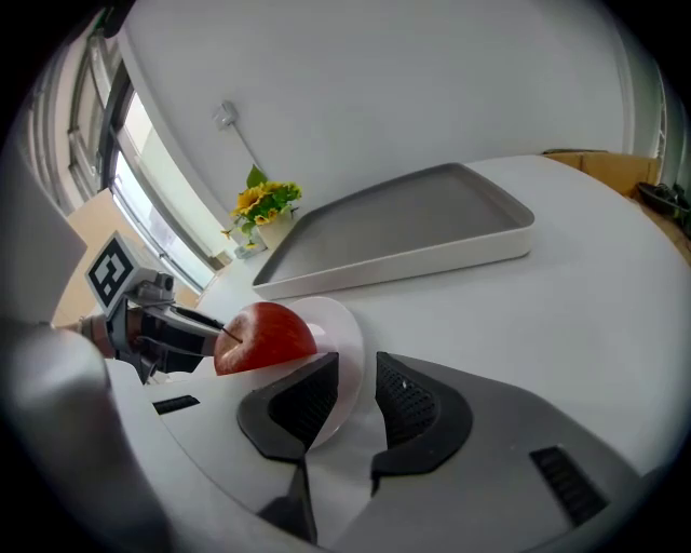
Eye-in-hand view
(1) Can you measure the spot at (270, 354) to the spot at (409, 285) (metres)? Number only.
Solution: 0.134
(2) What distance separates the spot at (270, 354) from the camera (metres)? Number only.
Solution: 0.103
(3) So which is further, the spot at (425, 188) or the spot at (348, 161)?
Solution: spot at (348, 161)
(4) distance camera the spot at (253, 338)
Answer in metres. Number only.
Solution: 0.089
